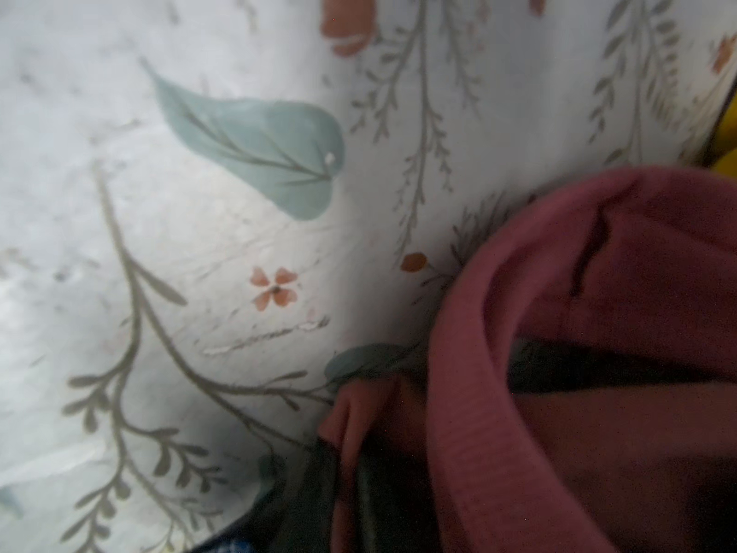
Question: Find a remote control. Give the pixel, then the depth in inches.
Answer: This image doesn't seem to have a remote control in it.

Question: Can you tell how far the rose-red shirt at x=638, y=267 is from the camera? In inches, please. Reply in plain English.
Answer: About 4.2 in from the camera.

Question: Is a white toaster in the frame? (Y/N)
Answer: N

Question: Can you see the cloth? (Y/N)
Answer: Y

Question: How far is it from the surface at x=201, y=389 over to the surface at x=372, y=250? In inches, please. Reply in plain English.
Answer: Somewhere around 1.9 in.

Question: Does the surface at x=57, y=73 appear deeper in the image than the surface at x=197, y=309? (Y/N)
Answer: N

